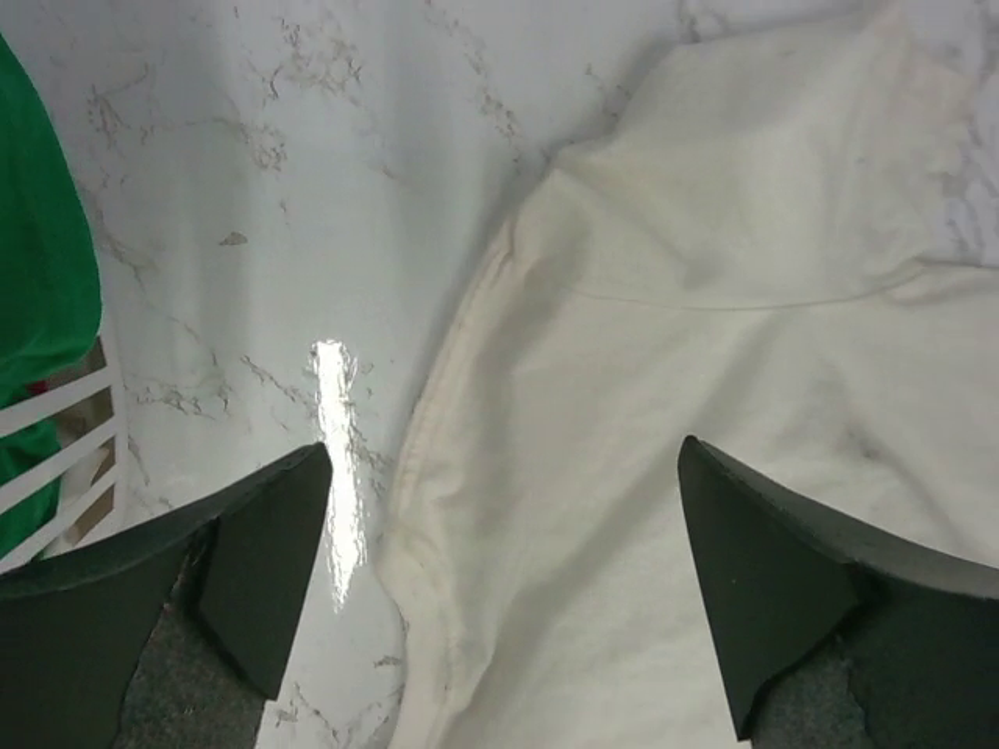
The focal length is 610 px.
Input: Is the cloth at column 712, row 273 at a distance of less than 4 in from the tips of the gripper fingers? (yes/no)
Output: No
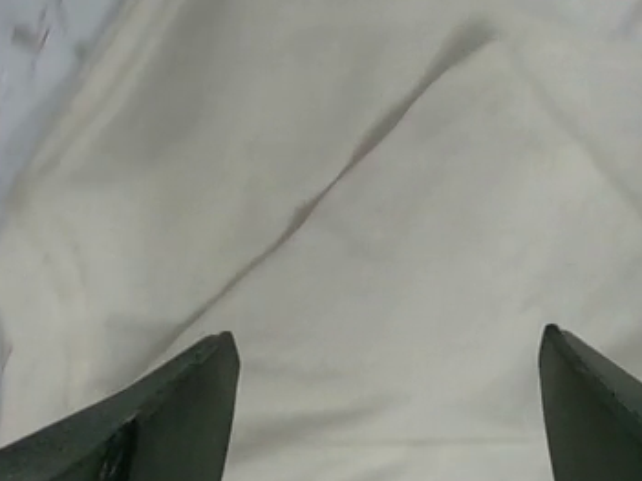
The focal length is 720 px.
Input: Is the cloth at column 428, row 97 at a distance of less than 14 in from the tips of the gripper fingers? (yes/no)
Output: Yes
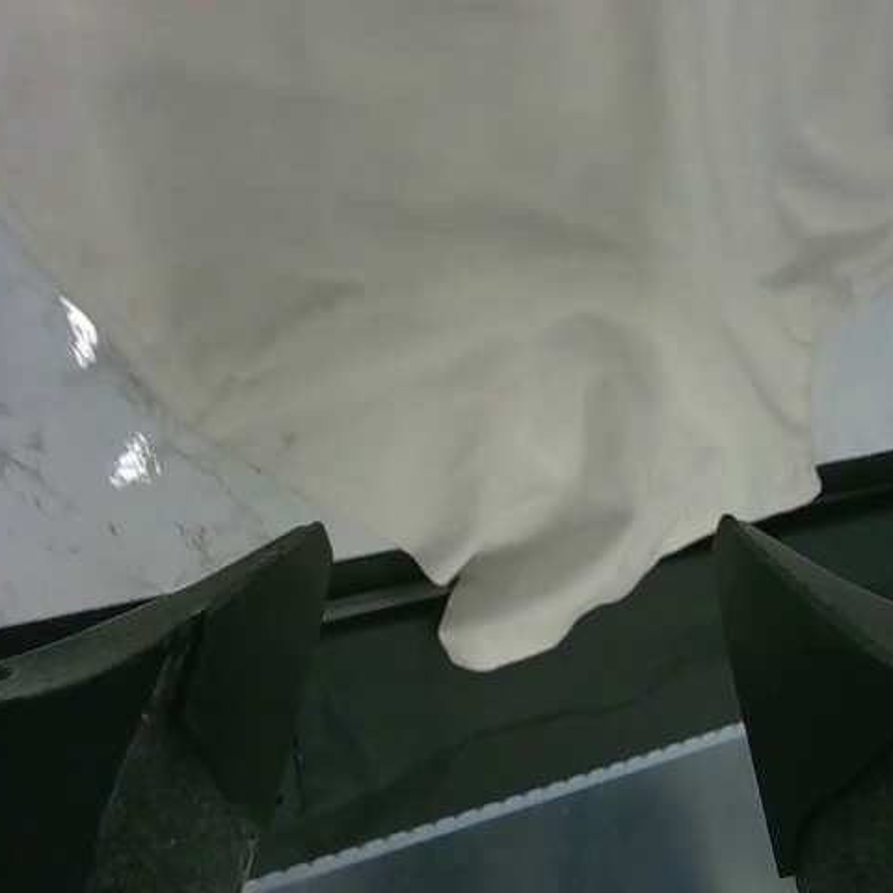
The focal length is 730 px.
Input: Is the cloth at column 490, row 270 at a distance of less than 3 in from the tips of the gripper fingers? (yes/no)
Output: No
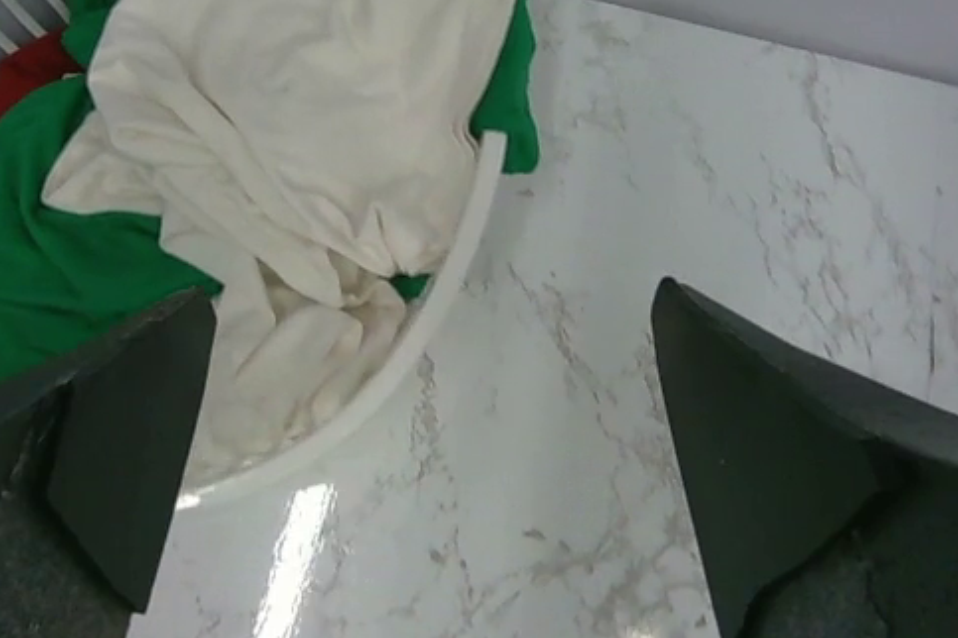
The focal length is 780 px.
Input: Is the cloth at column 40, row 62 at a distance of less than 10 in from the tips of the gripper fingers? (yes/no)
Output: No
